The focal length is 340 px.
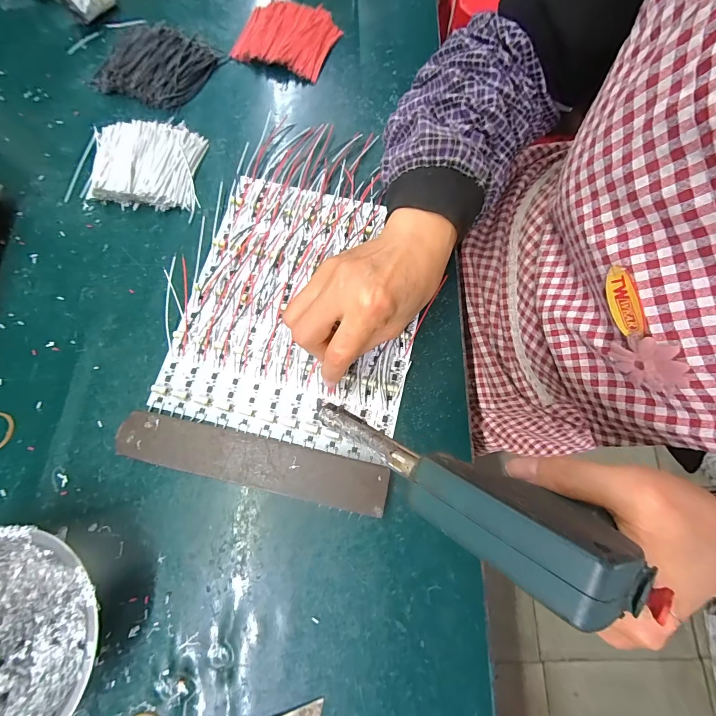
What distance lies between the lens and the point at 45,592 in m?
0.229

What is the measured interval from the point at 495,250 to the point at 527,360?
117 mm

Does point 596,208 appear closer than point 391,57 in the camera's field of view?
Yes

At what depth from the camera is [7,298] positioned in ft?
0.978

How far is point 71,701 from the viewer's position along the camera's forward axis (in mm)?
190

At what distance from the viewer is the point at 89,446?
0.864 feet

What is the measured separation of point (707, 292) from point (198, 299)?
340mm

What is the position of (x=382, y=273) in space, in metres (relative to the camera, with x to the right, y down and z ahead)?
(0.016, -0.053, 0.212)

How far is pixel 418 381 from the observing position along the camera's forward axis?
0.280 m

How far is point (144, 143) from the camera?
12.81 inches

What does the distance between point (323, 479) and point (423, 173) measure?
23.6 cm

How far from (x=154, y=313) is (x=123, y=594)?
21.4 cm

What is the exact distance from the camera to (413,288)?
0.723 feet

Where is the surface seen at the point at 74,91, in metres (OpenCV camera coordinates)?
(-0.315, -0.295, 0.373)

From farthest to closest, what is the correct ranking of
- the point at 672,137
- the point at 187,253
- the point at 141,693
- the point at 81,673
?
the point at 187,253 > the point at 141,693 > the point at 81,673 > the point at 672,137

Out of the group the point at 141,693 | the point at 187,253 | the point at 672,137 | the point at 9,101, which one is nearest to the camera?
the point at 672,137

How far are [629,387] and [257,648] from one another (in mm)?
307

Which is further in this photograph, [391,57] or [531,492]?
[391,57]

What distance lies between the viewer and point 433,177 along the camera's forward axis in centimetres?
24.7

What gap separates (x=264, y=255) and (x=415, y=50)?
305 mm

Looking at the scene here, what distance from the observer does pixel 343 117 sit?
357 mm

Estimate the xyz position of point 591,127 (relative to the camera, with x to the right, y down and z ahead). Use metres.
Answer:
(0.141, -0.139, 0.204)

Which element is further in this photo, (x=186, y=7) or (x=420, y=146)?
(x=186, y=7)
